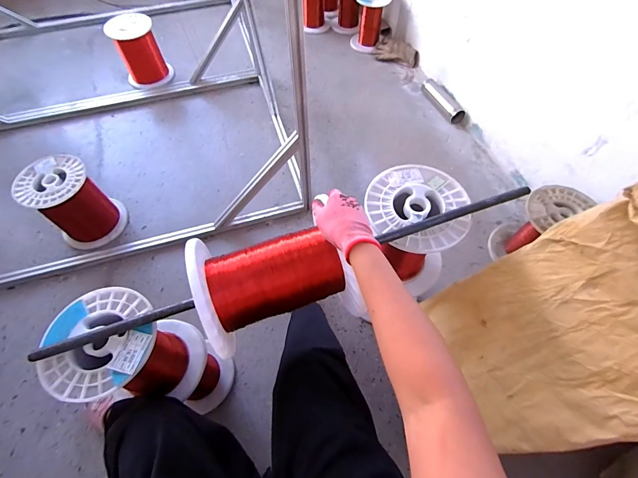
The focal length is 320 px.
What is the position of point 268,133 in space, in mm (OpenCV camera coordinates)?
(-211, -438, 1349)

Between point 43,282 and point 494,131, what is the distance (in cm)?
162.5

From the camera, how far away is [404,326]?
0.337 m

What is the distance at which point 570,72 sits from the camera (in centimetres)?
93.7

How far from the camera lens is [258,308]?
1.640ft

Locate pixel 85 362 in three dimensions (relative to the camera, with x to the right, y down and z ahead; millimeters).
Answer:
(-353, 187, 488)

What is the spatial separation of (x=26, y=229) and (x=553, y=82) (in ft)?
5.838

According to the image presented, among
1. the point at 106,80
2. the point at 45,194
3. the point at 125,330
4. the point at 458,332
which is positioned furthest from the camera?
the point at 106,80

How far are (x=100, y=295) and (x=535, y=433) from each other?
2.475 ft

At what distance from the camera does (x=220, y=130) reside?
1358mm

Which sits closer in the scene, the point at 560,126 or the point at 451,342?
the point at 451,342

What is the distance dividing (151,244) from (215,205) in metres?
0.255

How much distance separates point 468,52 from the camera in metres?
1.245

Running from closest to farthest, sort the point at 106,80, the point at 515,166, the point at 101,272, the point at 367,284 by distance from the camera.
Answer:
the point at 367,284 → the point at 101,272 → the point at 515,166 → the point at 106,80

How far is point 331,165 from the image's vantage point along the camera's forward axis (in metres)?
1.230

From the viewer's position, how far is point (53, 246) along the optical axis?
1110 mm

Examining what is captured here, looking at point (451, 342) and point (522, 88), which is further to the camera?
point (522, 88)

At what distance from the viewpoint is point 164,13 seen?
1798 mm

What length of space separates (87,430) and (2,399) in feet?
0.861

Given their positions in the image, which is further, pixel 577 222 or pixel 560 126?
pixel 560 126

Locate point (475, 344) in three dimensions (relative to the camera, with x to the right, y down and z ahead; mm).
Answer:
(300, 203, 625)

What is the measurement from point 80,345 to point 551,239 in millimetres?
772

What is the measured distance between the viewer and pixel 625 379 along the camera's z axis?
455 millimetres
